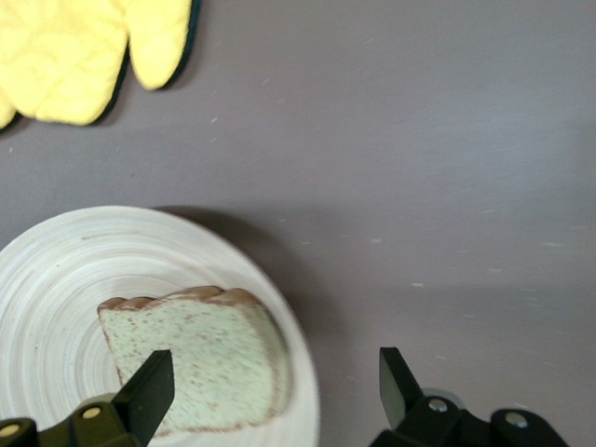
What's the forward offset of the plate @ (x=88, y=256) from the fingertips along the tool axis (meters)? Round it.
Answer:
0.12 m
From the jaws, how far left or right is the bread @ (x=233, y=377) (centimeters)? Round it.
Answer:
4 cm to the left
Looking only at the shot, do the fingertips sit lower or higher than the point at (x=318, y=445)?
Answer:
higher
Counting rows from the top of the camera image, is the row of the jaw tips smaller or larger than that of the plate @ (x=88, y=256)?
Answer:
larger
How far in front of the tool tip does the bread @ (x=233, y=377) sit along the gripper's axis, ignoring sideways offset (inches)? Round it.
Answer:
4 in
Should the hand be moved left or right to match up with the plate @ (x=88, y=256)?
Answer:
left
